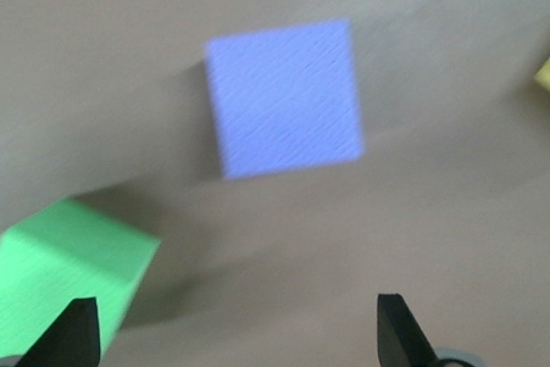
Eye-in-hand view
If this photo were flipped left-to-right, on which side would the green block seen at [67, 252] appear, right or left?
Right.
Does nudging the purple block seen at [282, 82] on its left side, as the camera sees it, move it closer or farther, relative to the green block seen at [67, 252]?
Farther.
